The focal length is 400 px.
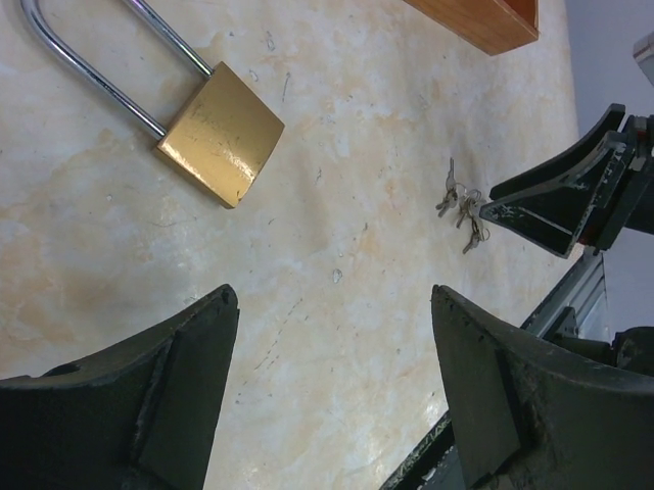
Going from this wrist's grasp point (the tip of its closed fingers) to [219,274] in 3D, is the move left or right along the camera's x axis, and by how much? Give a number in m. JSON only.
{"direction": "left", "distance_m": 0.058}

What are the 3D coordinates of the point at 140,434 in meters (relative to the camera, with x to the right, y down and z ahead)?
(-0.037, 0.037, 0.077)

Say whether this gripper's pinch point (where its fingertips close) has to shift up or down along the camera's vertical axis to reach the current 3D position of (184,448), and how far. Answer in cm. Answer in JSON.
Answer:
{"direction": "down", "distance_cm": 3.1}

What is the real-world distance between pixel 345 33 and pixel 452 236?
0.19 meters

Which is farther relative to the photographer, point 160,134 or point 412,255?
point 412,255

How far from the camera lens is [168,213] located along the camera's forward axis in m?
0.18

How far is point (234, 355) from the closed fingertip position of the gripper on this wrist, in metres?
0.09

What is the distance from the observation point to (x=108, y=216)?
0.17m

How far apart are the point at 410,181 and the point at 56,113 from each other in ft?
0.77

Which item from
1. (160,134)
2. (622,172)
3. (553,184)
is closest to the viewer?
(160,134)

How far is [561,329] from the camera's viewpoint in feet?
1.79

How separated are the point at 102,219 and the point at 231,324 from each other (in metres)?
0.08

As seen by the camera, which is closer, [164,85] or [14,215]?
[14,215]

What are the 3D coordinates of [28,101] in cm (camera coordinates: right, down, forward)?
(-11.5, -5.4, 14.9)

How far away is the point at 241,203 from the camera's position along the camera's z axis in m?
0.21

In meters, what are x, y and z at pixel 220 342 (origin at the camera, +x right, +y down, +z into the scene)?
(-0.036, 0.031, 0.128)

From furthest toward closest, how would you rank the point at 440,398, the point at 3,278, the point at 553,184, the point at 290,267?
1. the point at 440,398
2. the point at 553,184
3. the point at 290,267
4. the point at 3,278

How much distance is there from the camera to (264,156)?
0.20 meters

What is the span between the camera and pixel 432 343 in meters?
0.34

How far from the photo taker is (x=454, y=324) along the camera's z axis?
0.397 feet

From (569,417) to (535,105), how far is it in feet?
1.79

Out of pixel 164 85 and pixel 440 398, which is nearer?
pixel 164 85

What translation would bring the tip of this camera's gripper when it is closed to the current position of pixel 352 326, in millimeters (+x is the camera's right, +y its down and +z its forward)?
(12, 35, 121)

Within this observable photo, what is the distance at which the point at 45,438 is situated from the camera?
0.06 m

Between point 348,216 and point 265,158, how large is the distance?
0.08 meters

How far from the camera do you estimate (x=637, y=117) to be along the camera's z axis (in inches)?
11.22

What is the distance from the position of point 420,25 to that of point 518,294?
314 millimetres
